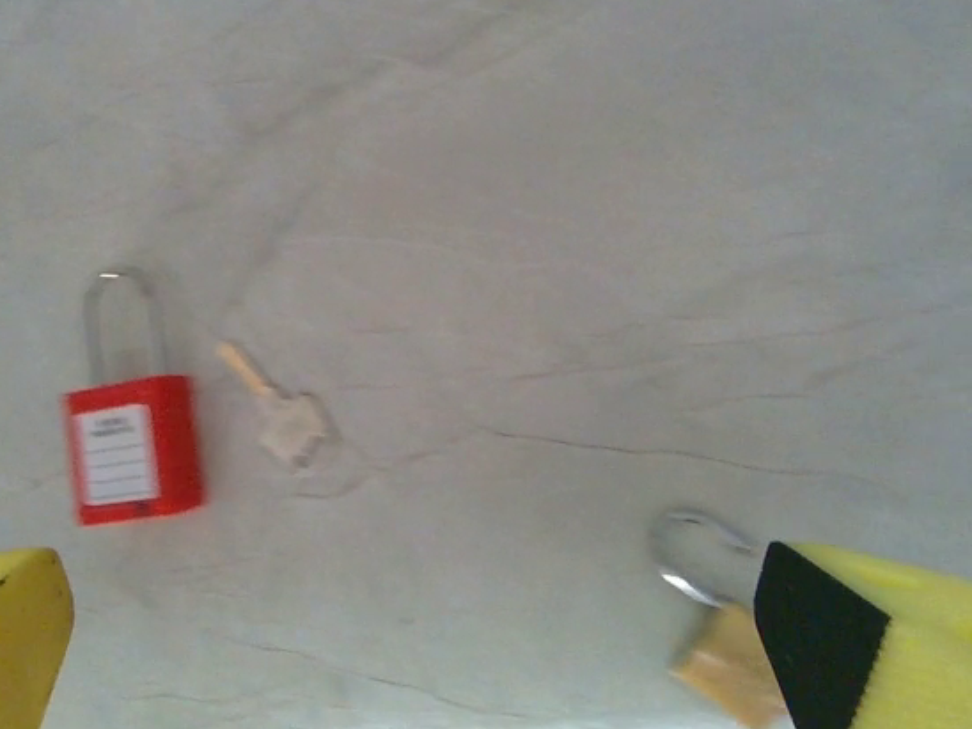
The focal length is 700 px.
Q1. Reading the image from its right edge, does the brass padlock located at (722, 662) come later than the red padlock located at (132, 431)?
A1. no

Q2. If the brass padlock located at (722, 662) drifted to the left in the image and the red padlock located at (132, 431) didn't move, would the two get closer horizontally?
A2. yes

Q3. If you crop this photo a little at a time from the top edge, which of the red padlock located at (132, 431) or the brass padlock located at (722, 662) gets cut off first?
A3. the red padlock

Q4. If a printer prints this photo starting from its top edge, which of the brass padlock located at (722, 662) or the red padlock located at (132, 431) gets printed first?
A4. the red padlock

